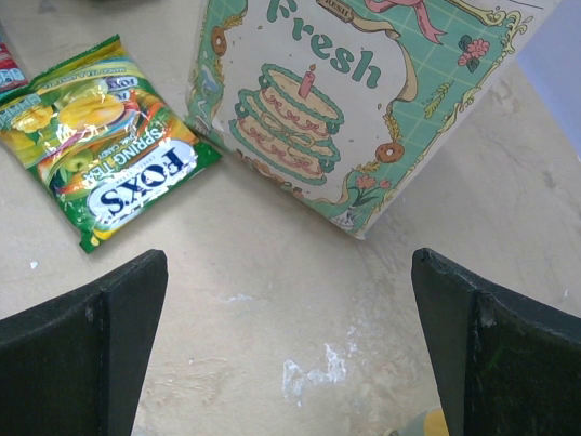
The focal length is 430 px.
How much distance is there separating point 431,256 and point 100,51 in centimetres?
36.5

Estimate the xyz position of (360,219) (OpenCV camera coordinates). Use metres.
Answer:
(0.061, 0.001, 0.368)

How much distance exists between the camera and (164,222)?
37.0 cm

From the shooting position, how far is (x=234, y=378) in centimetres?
34.4

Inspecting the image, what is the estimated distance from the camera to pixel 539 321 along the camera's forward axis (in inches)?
3.24

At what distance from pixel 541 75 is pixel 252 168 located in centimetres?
43.0

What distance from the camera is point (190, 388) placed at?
0.33m

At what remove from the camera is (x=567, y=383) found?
6.6 centimetres

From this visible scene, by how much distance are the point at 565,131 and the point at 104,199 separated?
0.56 meters

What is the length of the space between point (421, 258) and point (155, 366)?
0.26 metres

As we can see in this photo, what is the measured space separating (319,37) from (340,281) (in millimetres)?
219

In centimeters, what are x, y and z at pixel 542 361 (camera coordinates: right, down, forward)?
(4.4, 2.5, 7.3)

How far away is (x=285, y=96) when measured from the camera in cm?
30.3

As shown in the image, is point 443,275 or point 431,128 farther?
point 431,128

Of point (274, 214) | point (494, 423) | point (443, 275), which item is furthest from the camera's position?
point (274, 214)

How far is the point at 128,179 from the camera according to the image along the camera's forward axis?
0.35 metres

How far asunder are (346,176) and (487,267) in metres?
0.21

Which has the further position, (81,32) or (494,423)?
(81,32)

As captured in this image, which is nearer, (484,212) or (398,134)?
(398,134)

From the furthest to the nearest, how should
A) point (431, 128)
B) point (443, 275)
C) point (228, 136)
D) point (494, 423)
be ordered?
point (228, 136) → point (431, 128) → point (443, 275) → point (494, 423)

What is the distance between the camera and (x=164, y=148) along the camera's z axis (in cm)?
36.4

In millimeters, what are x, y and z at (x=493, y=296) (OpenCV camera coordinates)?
(47, 18, 98)

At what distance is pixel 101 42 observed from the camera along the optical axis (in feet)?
1.25
